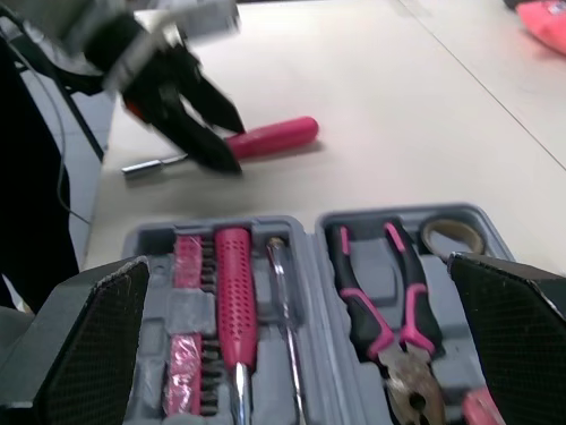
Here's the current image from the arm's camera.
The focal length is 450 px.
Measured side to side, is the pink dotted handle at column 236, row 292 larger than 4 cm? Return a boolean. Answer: False
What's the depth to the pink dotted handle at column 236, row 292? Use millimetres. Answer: 263 mm.
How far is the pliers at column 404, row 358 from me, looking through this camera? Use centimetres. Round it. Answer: 23 cm.
